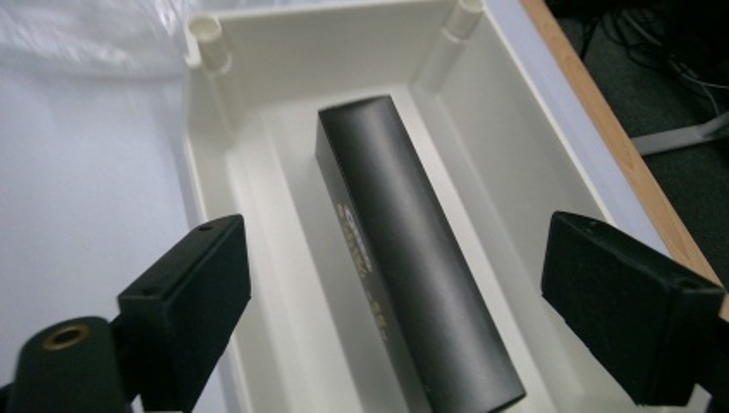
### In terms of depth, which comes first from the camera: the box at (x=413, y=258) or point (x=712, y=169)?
The box at (x=413, y=258)

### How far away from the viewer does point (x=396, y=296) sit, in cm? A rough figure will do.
19 centimetres

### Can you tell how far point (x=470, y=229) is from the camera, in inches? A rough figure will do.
11 inches

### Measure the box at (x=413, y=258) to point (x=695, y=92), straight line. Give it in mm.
1922 millimetres

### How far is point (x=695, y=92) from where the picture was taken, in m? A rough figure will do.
1.51 metres

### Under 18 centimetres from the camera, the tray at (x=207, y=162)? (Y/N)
N

